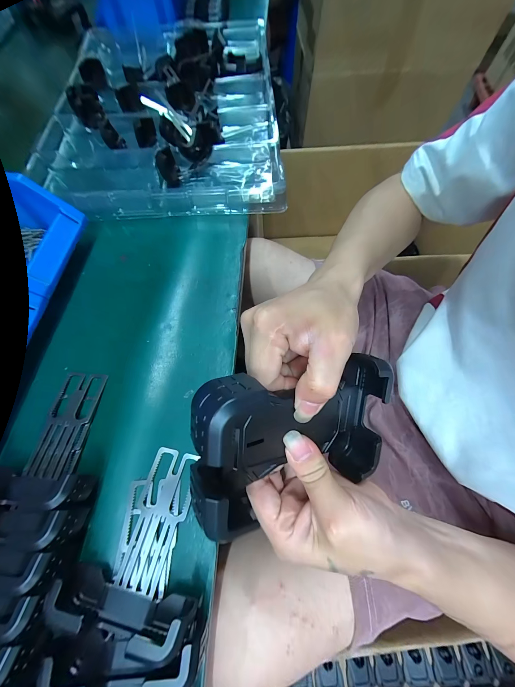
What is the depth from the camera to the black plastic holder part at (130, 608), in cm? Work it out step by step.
Edge pixels: (49, 592), (191, 637)
Physical size across the view ~ 10.1 cm
Size in the image = sqrt((191 - 49)**2 + (637 - 592)**2) = 149 px
Focal length ~ 240 px
Depth = focal length * physical size / size in the image = 240 * 10.1 / 149 = 16.3 cm
